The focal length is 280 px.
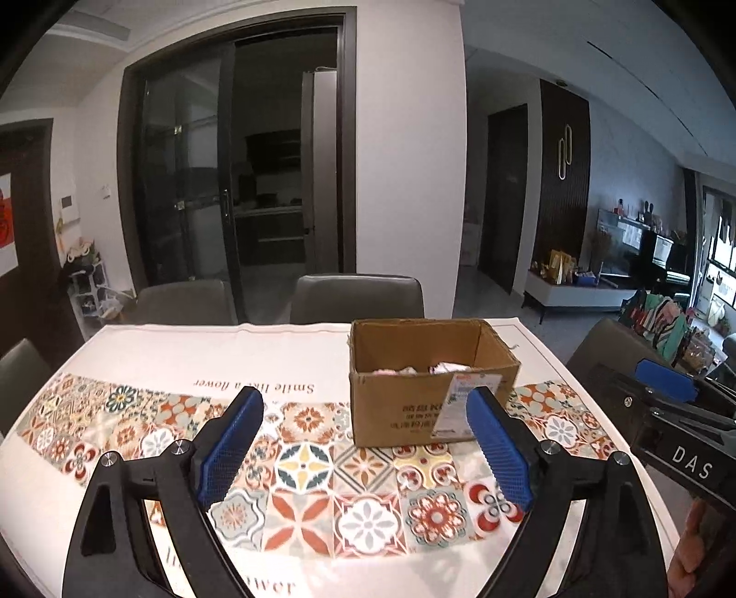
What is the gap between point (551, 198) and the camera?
2.023 meters

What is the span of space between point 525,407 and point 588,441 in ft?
0.505

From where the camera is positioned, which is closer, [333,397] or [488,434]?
[488,434]

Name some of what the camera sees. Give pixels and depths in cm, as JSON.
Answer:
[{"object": "table", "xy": [307, 353], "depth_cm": 63.5}, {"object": "open cardboard box", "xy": [405, 409], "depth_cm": 35.7}]

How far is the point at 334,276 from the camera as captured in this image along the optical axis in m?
0.788

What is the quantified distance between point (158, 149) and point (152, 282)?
92.5 centimetres

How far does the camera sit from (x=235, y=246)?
59.83 inches

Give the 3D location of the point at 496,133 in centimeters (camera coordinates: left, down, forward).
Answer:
(-157.4, -215.1, 262.4)

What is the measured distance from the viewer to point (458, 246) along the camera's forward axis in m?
1.493

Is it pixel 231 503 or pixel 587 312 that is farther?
pixel 587 312

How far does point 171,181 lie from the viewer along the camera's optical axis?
130.8 cm

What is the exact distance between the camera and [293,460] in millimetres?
376

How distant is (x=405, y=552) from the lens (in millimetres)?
247

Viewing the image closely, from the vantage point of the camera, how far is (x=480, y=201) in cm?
329.6

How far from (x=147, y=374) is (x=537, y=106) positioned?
3.162m

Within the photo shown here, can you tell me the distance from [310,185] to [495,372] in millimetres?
1539

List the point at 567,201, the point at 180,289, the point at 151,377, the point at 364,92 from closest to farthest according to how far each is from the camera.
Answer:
the point at 151,377
the point at 180,289
the point at 364,92
the point at 567,201

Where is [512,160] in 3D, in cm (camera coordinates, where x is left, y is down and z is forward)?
(-159.3, -164.1, 242.4)
